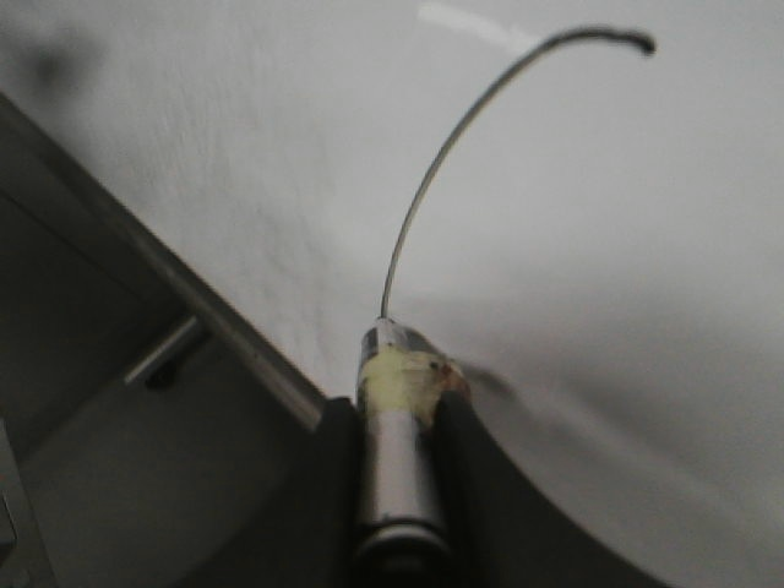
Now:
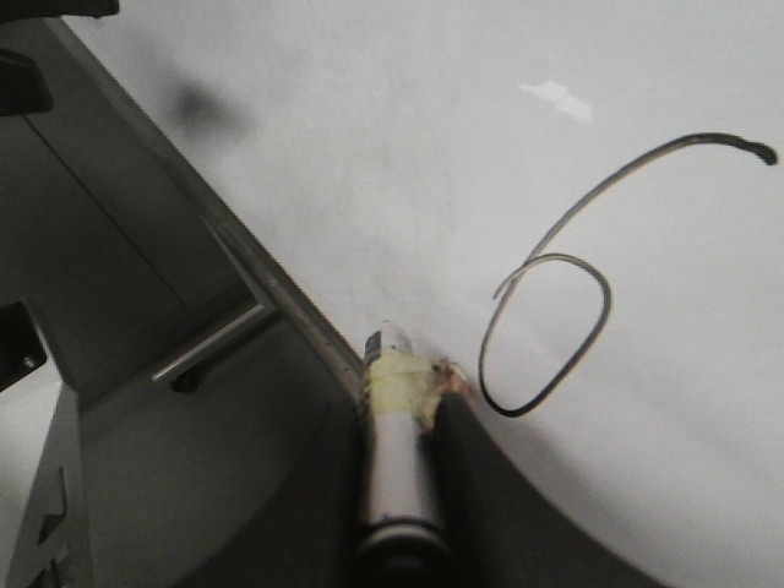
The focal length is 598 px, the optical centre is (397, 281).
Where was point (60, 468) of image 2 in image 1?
[2, 498]
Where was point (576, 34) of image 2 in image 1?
out of view
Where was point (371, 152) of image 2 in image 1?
[238, 112]
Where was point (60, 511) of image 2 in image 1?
[11, 540]
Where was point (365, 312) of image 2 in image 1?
[264, 295]
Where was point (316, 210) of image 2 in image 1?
[197, 187]
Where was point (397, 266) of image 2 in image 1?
[285, 238]
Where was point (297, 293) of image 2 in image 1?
[195, 282]
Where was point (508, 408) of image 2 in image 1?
hidden
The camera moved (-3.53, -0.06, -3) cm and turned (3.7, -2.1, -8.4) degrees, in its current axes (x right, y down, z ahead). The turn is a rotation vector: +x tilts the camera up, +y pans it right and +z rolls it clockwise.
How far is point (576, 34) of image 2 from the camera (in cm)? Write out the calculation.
Match in image 1: out of view, so can't triangulate
Depth by eye: about 20.8 cm
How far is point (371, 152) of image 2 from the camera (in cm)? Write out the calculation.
Match in image 1: (238, 112)
Lens distortion: small
With the camera's turn undone = (238, 112) rotated by (-3.7, 2.1, 8.4) degrees = (287, 135)
Disparity in x = 287 - 371 = -84 px
Pixels from centre = 287 - 397 = -110 px
Depth = (focal length * move right - pixels from centre * move ahead) / disparity = (598 * (-3.53) - (-110) * (-3)) / (-84) = (-2110.94 - 330) / (-84) = -2440.94 / (-84) = 29.1 cm
